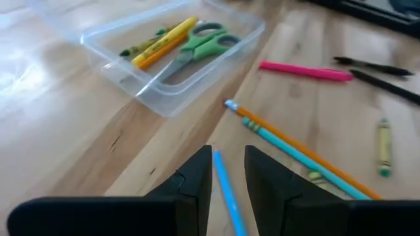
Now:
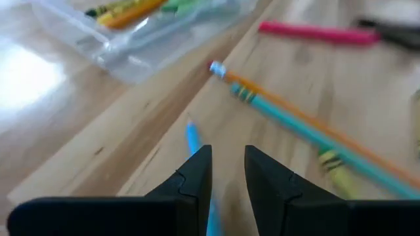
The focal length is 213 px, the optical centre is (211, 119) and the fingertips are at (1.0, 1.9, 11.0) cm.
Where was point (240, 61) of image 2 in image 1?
[247, 96]
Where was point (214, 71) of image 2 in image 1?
[228, 106]
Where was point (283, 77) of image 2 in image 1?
[280, 110]
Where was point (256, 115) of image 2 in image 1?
[262, 143]
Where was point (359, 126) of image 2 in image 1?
[337, 152]
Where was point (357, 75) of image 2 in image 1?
[337, 109]
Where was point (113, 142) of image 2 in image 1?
[161, 164]
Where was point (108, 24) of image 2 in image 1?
[139, 64]
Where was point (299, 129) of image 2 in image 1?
[294, 155]
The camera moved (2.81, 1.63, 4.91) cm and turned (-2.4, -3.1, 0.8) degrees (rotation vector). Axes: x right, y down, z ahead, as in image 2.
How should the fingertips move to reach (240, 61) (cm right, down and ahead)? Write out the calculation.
In image 1: (247, 96)
Lens distortion: small
Without the rotation = (247, 96) rotated by (2.4, 3.1, -0.8) degrees = (259, 86)
Parallax in y = 86 - 61 = 25 px
Pixels from centre = 86 - 119 = -33 px
Depth = (focal length * move down - pixels from centre * move ahead) / parallax = (213 * 1.63 - (-33) * 4.91) / 25 = (347.19 - (-162.03)) / 25 = 509.22 / 25 = 20.4 cm
Right of the camera = (x - centre x) * depth / focal length = (240 - 211) * 20.4 / 213 = 2.8 cm
Down from the camera = (y - centre y) * depth / focal length = (61 - 119) * 20.4 / 213 = -5.6 cm
From the fingertips = (right, down, depth) - fingertips = (2.8, -5.6, 20.4) - (1.0, 1.9, 11.0) = (1.8, -7.5, 9.4) cm
Would closing now pinch that exact spot? no
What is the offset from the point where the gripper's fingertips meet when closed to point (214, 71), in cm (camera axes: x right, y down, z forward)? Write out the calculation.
In image 1: (228, 106)
Lens distortion: small
Without the rotation = (228, 106) rotated by (2.4, 3.1, -0.8) degrees = (239, 97)
Parallax in y = 97 - 71 = 26 px
Pixels from centre = 97 - 119 = -22 px
Depth = (focal length * move down - pixels from centre * move ahead) / parallax = (213 * 1.63 - (-22) * 4.91) / 26 = (347.19 - (-108.02)) / 26 = 455.21 / 26 = 17.5 cm
Right of the camera = (x - centre x) * depth / focal length = (214 - 211) * 17.5 / 213 = 0.2 cm
Down from the camera = (y - centre y) * depth / focal length = (71 - 119) * 17.5 / 213 = -3.9 cm
From the fingertips = (right, down, depth) - fingertips = (0.2, -3.9, 17.5) - (1.0, 1.9, 11.0) = (-0.8, -5.8, 6.5) cm
Would closing now pinch that exact spot? no
